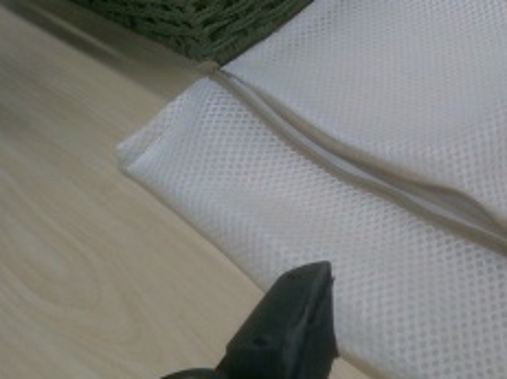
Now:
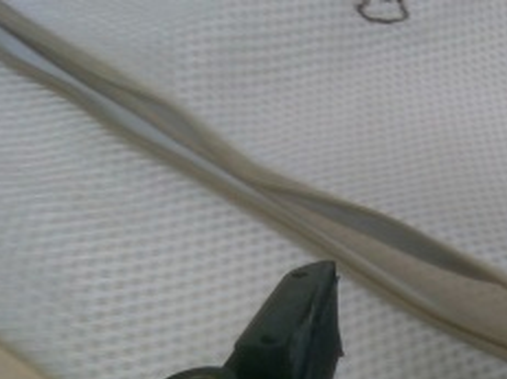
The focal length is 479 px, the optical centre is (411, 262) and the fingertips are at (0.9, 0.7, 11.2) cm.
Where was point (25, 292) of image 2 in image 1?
[362, 335]
